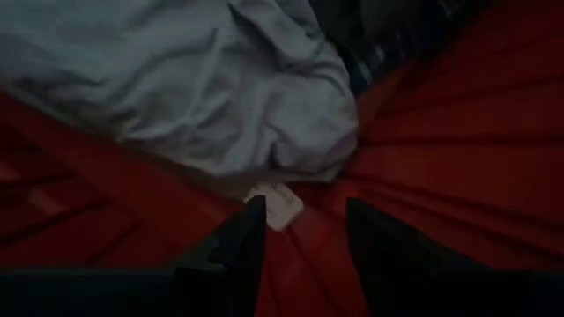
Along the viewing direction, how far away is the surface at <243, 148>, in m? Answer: The surface at <243, 148> sits about 0.203m away.
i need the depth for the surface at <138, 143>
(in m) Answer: 0.186m or so.
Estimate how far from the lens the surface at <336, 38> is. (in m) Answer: Roughly 0.215m from the viewpoint.
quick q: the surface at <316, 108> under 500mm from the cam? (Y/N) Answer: Y
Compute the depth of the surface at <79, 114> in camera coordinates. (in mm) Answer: Depth: 181mm.
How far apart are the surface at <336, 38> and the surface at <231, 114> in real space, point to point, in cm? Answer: roughly 9.9cm
